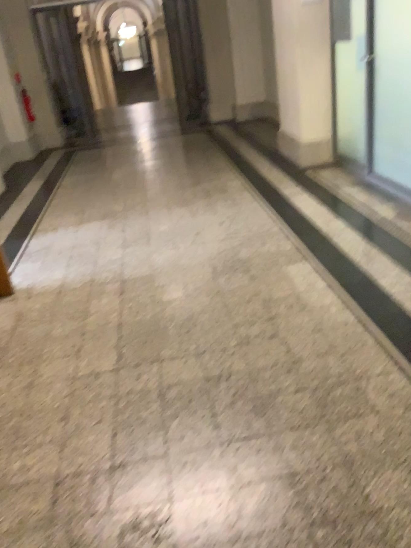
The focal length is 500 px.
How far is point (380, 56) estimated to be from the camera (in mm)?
3769

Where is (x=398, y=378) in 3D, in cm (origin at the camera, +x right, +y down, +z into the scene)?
(81, 43, 206)

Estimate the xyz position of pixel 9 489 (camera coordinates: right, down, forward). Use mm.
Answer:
(-704, 775, 1790)

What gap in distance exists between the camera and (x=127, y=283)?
323cm

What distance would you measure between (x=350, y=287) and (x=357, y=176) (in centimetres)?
221

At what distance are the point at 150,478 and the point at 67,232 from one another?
2922 mm

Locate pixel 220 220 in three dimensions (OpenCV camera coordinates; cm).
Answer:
(12, -44, 408)

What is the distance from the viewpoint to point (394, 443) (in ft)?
5.78

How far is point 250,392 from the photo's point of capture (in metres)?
2.10

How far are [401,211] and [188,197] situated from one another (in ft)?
6.47

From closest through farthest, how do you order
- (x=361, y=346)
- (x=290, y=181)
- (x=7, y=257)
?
(x=361, y=346) < (x=7, y=257) < (x=290, y=181)

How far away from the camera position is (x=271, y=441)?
1835 millimetres

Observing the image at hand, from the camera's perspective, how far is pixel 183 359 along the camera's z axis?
2385mm

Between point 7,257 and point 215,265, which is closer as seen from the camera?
point 215,265

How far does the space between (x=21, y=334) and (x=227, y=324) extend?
1173mm

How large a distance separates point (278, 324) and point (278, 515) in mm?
1125

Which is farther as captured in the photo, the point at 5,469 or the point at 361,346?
the point at 361,346

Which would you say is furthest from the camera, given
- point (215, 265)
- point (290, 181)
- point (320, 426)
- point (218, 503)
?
point (290, 181)

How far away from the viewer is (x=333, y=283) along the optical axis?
2875 millimetres

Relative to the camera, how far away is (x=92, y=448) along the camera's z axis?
192cm

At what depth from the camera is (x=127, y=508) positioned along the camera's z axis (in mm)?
1648

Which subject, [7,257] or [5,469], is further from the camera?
[7,257]

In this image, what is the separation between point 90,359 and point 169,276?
93cm
